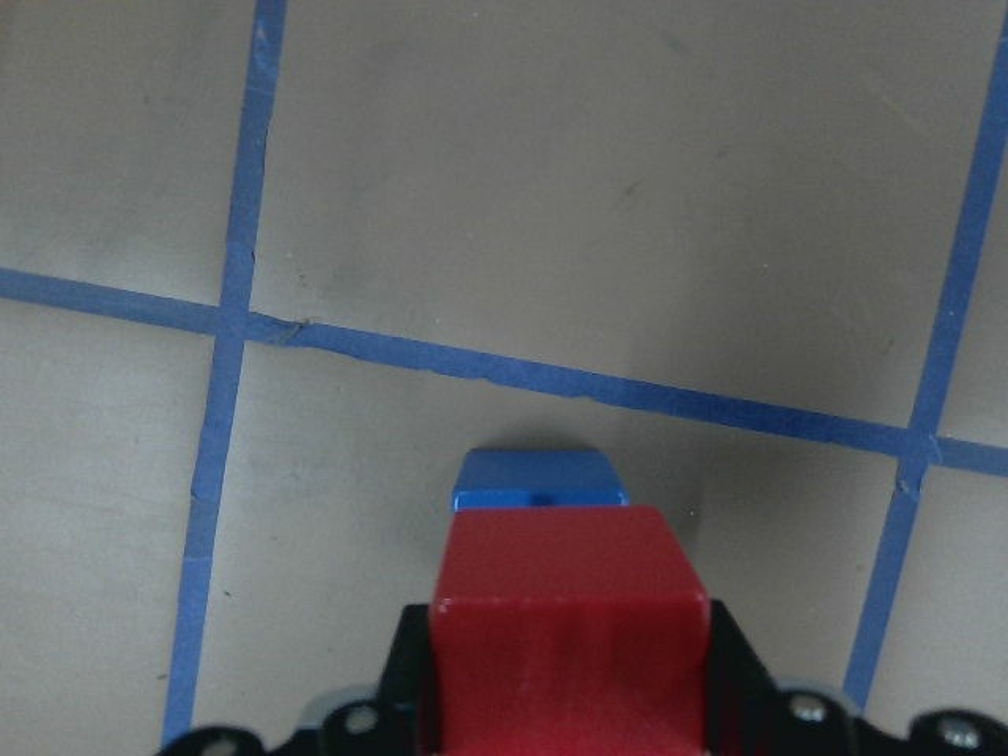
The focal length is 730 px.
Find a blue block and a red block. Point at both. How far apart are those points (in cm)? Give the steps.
Blue block: at (495, 479), depth ≈ 21.5 cm
Red block: at (572, 610), depth ≈ 13.0 cm
Offset across the image ≈ 1.9 cm
Depth offset = 21.5 − 13.0 = 8.5 cm
Straight-line distance = √(offset across the image² + depth offset²) = √(1.9² + 8.5²) = 8.7 cm
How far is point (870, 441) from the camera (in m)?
0.250
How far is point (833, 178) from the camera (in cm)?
23.9
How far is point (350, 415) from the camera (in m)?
0.250
